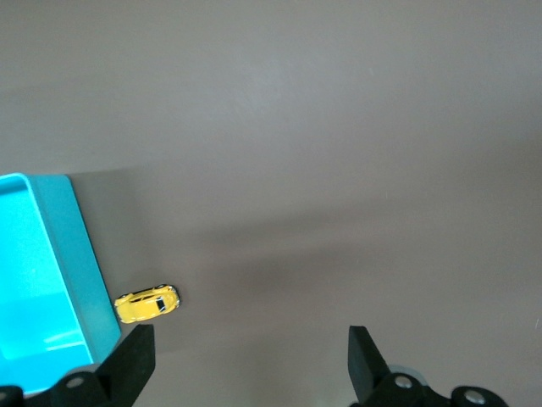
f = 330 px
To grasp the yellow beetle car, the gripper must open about 47 millimetres.
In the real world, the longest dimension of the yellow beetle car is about 111 millimetres.
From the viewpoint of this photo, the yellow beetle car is 548 millimetres away.
